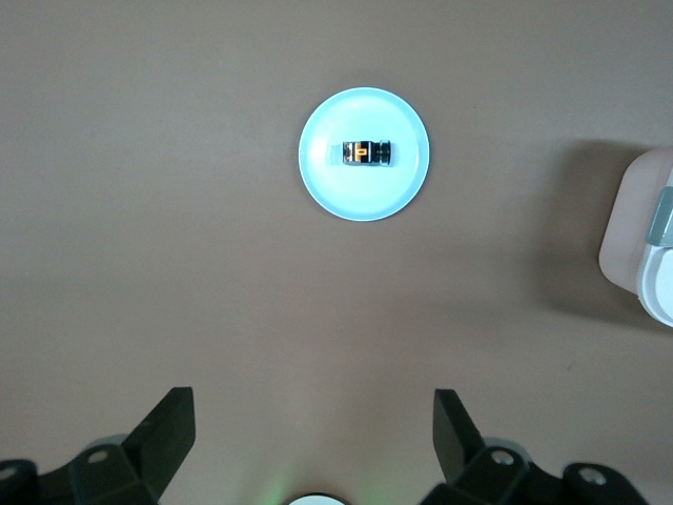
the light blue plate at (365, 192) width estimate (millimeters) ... 186
